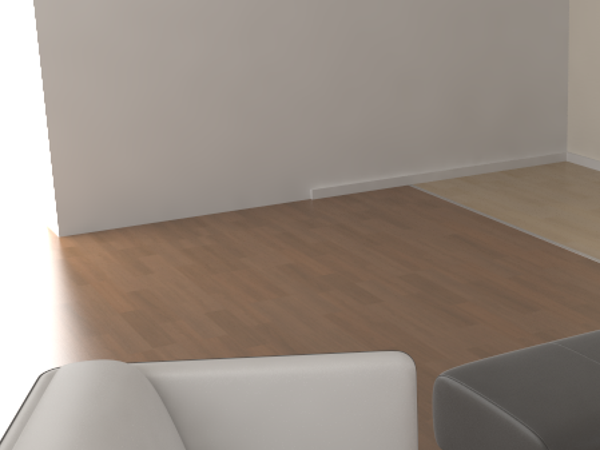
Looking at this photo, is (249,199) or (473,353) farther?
(249,199)

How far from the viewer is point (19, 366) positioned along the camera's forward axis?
4783 mm

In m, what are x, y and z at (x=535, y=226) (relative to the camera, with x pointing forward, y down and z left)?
(6.36, 0.01, -1.28)

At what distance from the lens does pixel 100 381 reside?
274 centimetres

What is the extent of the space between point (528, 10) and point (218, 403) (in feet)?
17.0

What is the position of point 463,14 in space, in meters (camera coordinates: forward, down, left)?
(7.31, -1.31, -1.01)

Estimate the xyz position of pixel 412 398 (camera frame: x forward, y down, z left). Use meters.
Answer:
(2.93, 0.43, -0.28)

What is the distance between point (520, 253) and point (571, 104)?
220cm

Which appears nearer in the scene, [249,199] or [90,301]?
[90,301]

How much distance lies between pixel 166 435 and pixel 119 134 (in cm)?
399

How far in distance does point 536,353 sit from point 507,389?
300 millimetres

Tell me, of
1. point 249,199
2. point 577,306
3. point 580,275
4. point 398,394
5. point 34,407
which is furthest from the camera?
point 249,199

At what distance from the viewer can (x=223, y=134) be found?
6.86 metres

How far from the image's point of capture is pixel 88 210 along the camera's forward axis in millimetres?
6639

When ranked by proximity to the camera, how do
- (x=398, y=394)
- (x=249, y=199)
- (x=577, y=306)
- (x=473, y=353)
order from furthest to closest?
1. (x=249, y=199)
2. (x=577, y=306)
3. (x=473, y=353)
4. (x=398, y=394)

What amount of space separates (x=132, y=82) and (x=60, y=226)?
876 millimetres

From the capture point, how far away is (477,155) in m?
7.60

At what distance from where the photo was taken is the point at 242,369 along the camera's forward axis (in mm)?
2917

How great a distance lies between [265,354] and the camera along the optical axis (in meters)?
4.76

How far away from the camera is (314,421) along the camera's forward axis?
294 centimetres

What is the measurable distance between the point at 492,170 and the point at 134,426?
5.33m

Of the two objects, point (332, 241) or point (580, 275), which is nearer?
point (580, 275)

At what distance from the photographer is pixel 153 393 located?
2855 millimetres
